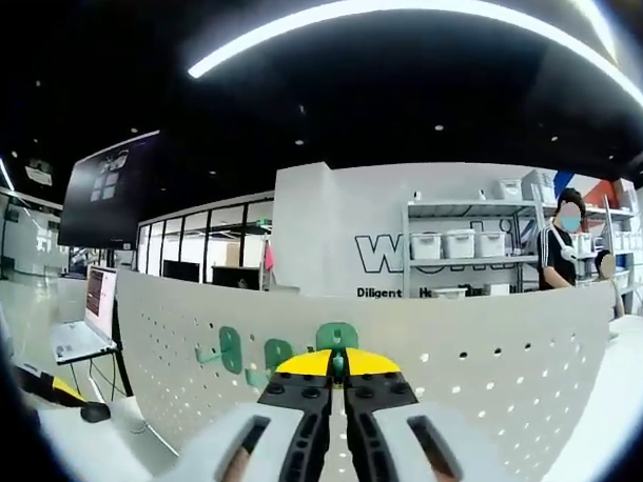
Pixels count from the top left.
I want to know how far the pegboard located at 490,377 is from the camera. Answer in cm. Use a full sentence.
The pegboard located at 490,377 lies at roughly 9.5 cm from the camera.

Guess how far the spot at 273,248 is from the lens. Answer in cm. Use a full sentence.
Measured from the camera, the spot at 273,248 is 283.9 cm away.

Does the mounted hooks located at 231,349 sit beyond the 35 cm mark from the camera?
no

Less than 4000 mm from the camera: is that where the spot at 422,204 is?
yes

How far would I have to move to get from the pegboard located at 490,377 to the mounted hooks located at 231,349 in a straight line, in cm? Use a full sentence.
In the real scene, the pegboard located at 490,377 and the mounted hooks located at 231,349 are separated by 20.5 cm, point to point.

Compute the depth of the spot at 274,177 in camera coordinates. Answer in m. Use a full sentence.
Along the camera's viewing axis, the spot at 274,177 is 3.434 m out.

